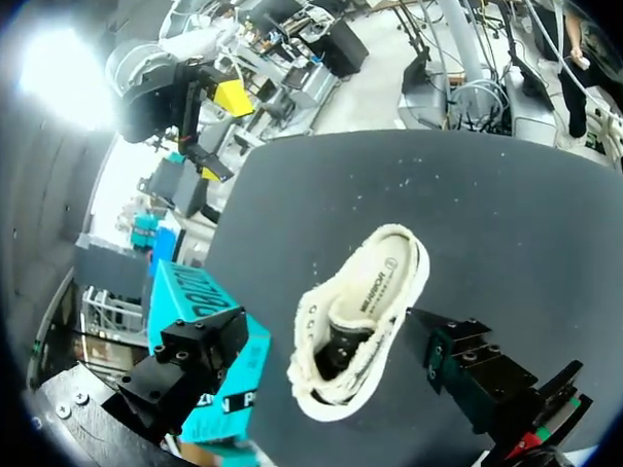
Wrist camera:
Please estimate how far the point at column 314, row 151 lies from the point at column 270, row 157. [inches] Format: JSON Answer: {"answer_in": 6.7}
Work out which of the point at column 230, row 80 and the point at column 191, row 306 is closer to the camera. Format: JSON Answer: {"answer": "point at column 230, row 80"}
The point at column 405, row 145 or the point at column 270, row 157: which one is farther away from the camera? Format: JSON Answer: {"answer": "point at column 270, row 157"}
